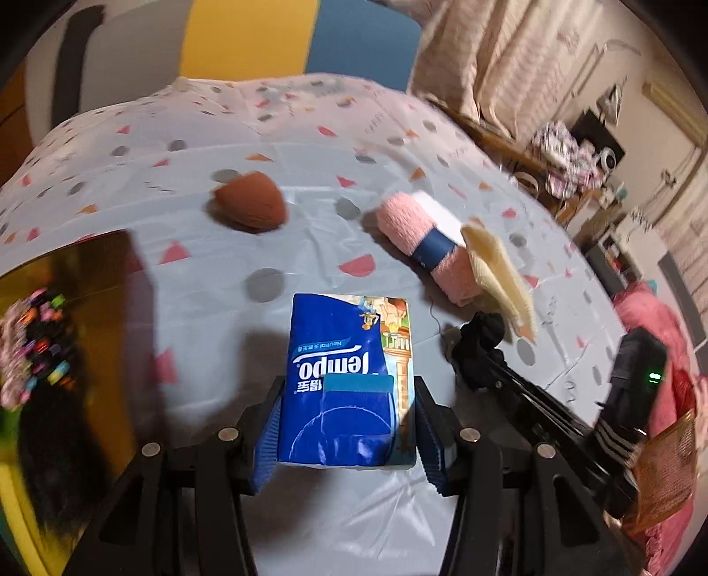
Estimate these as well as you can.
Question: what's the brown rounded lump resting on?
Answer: the patterned table cover

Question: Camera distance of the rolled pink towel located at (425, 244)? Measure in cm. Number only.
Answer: 24.2

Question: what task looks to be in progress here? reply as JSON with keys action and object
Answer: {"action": "gripping", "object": "blue tissue pack"}

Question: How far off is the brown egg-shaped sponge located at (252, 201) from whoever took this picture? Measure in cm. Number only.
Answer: 20.1

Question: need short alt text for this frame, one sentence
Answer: A black two-jaw gripper holds a blue Tempo tissue pack over a table with a patterned cover.

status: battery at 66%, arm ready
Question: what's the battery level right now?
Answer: 66%

